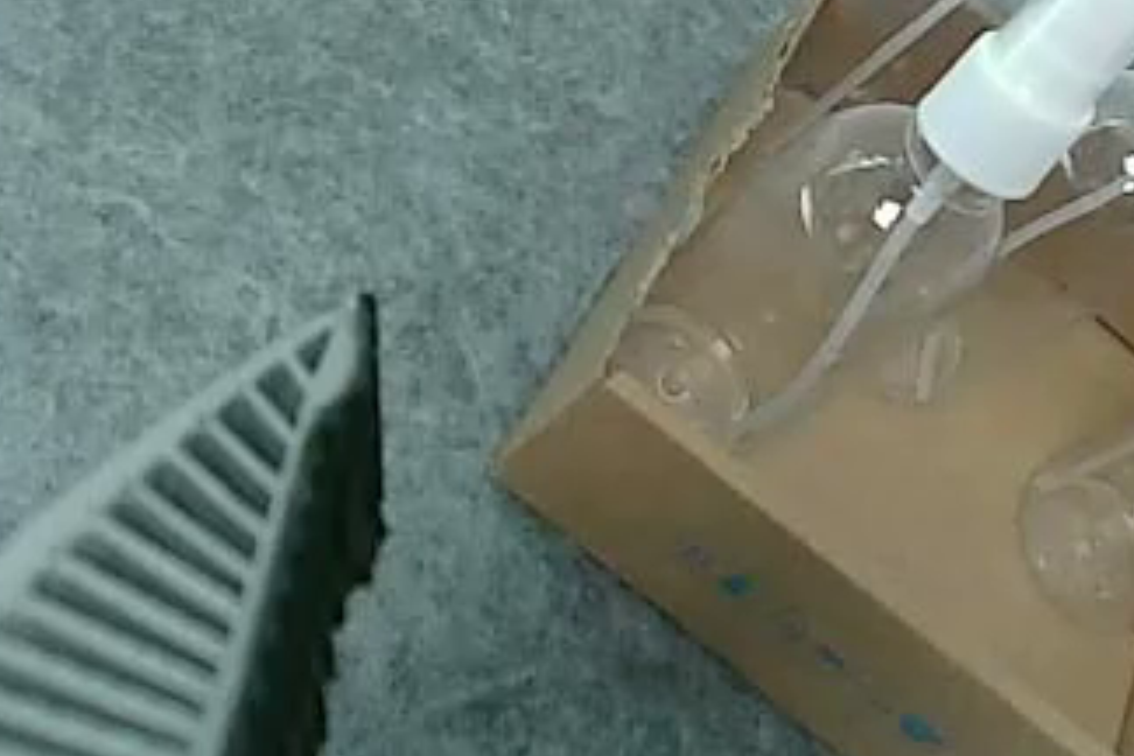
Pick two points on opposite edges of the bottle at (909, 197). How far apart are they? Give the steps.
Physical size ~ 4.1 cm
Edges: (829, 117), (985, 273)
Apparent size = sqrt((985 - 829)**2 + (273 - 117)**2) = 221 px
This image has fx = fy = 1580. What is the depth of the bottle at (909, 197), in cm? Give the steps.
Depth = focal length * physical size / apparent size = 1580 * 4.1 / 221 = 29.3 cm
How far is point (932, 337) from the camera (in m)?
0.39
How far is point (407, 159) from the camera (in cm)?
36.2
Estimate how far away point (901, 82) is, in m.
0.38
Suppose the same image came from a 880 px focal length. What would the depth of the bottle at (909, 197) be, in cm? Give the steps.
Depth = focal length * physical size / apparent size = 880 * 4.1 / 221 = 16.3 cm
